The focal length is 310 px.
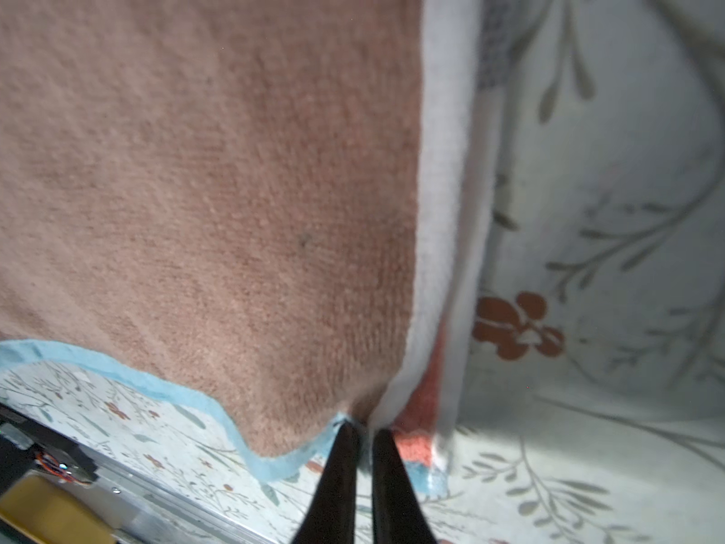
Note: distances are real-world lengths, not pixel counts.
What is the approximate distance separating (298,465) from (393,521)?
9.3 centimetres

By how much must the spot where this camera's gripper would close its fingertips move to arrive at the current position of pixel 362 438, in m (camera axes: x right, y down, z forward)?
(0.000, 0.000, 0.001)

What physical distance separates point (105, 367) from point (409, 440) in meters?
0.152

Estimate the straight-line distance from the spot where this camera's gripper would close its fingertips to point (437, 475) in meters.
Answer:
0.031

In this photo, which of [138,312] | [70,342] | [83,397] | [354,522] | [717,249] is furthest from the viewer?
[83,397]

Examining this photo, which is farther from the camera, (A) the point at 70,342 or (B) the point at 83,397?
(B) the point at 83,397

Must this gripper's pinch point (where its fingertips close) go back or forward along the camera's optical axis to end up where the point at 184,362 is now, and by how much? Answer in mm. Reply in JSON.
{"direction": "forward", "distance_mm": 20}

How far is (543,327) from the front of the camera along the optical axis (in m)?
0.063

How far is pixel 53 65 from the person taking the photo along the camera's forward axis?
62 mm

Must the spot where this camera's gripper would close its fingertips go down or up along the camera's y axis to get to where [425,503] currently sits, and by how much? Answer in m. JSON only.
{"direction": "down", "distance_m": 0.036}

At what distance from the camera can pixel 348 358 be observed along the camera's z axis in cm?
8.3

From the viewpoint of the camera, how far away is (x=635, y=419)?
2.62 inches

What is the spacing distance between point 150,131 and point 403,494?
0.088 meters

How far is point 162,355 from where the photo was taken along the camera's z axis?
117 mm

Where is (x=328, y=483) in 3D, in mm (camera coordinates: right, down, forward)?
(-7, 44, 69)

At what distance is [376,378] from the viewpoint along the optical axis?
8.3 centimetres

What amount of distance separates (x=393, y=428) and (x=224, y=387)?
66 millimetres

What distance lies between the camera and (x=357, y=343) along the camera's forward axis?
0.258 ft

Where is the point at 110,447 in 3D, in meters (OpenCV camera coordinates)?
(-0.217, 0.142, 0.269)

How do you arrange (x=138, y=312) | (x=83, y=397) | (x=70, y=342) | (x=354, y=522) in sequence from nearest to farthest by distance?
(x=354, y=522) < (x=138, y=312) < (x=70, y=342) < (x=83, y=397)

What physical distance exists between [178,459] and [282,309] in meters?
0.200

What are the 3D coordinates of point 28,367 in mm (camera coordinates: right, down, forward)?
(-241, 65, 225)

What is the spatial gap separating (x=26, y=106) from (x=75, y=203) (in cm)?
2.2

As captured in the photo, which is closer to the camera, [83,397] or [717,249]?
[717,249]

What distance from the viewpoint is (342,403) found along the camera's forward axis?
0.310 ft

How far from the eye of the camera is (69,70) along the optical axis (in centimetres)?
6.2

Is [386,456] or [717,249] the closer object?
[717,249]
